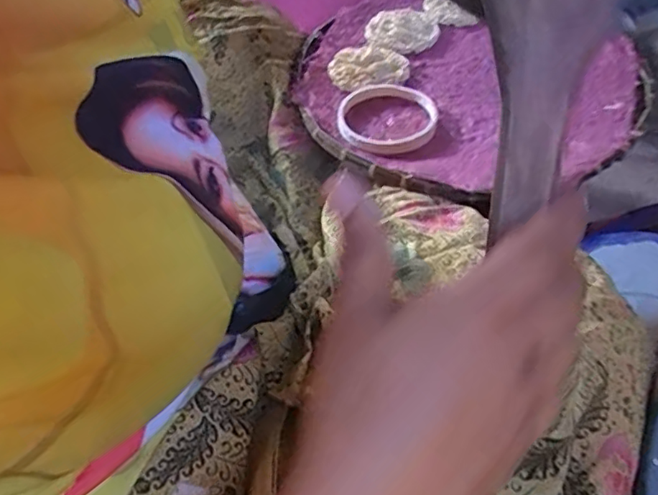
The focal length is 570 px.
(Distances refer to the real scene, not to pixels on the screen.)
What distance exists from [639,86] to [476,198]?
224 millimetres

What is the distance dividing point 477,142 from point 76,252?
37.2cm

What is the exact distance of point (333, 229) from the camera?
44.7 centimetres

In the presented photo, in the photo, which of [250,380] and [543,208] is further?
[250,380]

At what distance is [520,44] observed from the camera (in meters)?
0.20

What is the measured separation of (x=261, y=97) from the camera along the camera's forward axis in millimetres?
545

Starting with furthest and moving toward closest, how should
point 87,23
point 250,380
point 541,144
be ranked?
1. point 250,380
2. point 87,23
3. point 541,144

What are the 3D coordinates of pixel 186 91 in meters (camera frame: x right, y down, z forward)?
(-0.076, -0.083, 0.311)

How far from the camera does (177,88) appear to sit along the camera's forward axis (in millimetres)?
299

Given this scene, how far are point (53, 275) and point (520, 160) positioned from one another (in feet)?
0.55

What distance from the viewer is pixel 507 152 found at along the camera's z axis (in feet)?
0.71

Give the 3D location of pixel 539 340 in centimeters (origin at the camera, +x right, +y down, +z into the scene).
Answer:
(6.9, 3.0, 18.6)

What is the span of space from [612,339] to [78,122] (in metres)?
0.32

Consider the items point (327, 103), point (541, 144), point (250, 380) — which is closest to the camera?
point (541, 144)

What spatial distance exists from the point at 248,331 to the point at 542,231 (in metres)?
0.22

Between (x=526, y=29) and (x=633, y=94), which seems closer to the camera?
(x=526, y=29)

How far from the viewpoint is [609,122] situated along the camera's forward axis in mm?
493

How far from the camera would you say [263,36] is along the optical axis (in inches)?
22.17

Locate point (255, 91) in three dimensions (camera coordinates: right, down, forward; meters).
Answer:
(-0.069, -0.147, 0.545)

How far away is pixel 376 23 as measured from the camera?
616mm

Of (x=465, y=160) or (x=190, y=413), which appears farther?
(x=465, y=160)

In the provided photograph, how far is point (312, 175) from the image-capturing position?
526mm

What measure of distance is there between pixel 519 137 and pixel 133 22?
18.0 centimetres
